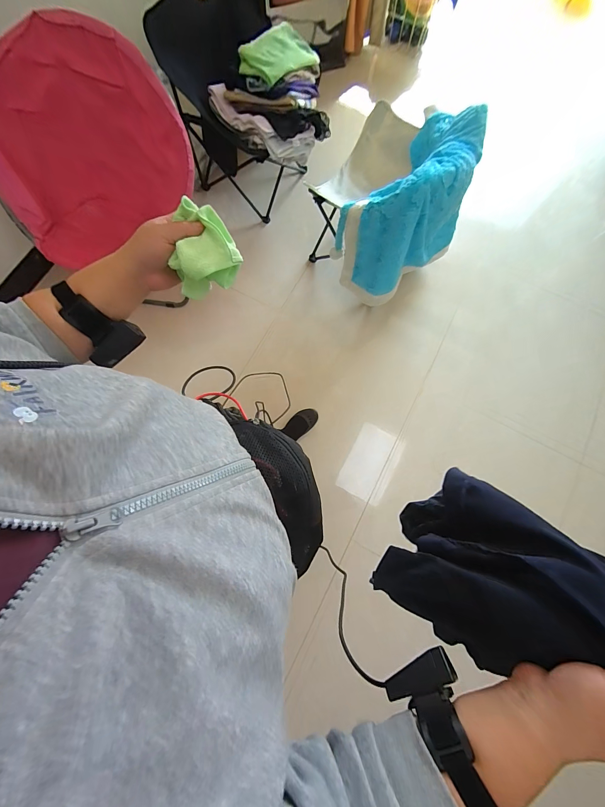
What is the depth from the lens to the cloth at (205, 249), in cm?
40.4
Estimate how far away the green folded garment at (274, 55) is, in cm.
122.2
